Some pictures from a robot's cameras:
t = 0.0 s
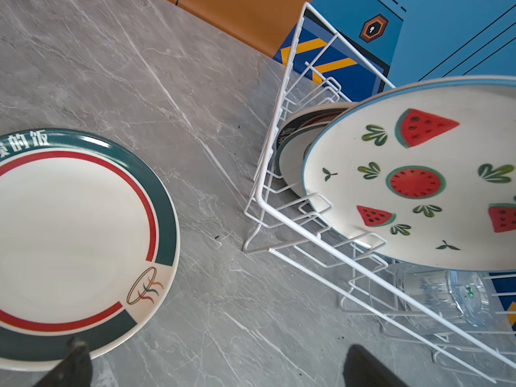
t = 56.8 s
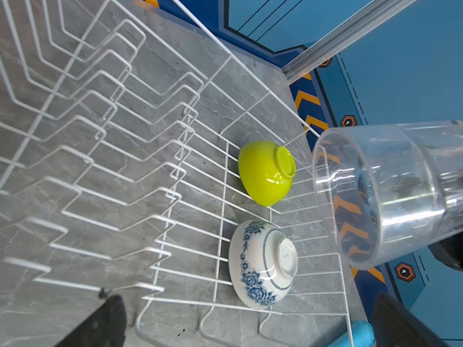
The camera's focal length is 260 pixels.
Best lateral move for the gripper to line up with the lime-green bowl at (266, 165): right.
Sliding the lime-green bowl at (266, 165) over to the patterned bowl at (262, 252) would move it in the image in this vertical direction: down.
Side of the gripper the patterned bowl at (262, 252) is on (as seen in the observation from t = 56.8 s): right
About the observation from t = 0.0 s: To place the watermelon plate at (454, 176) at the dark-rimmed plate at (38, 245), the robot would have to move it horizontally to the left in the image.
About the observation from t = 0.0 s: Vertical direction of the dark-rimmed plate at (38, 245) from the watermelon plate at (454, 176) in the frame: down
